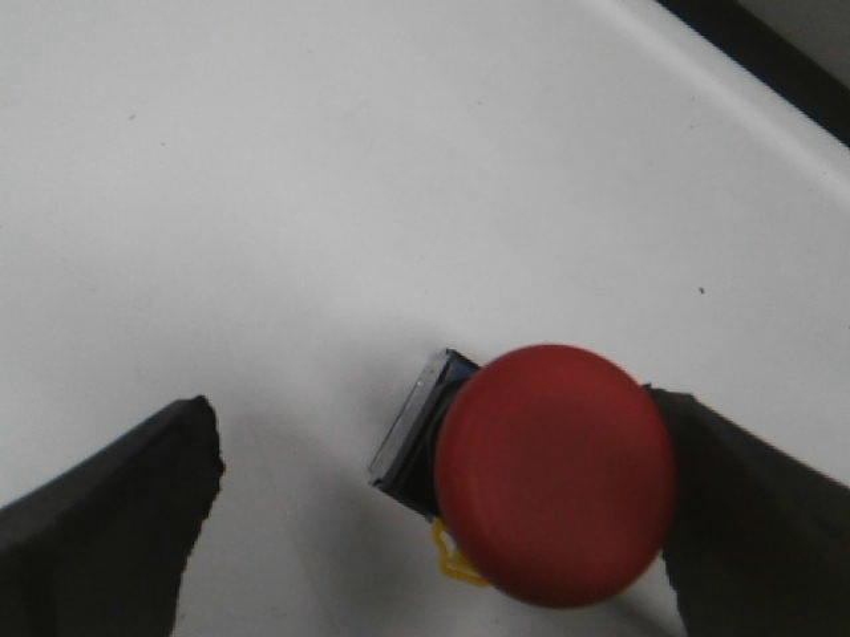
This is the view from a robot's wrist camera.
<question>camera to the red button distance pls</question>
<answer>In camera coordinates, the red button has a depth of 3.9 in.</answer>
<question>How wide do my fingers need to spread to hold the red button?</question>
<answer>The width of the red button is 1.5 in.</answer>
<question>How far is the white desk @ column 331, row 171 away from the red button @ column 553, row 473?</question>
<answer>Measured point to point, the white desk and the red button are 4.3 in apart.</answer>
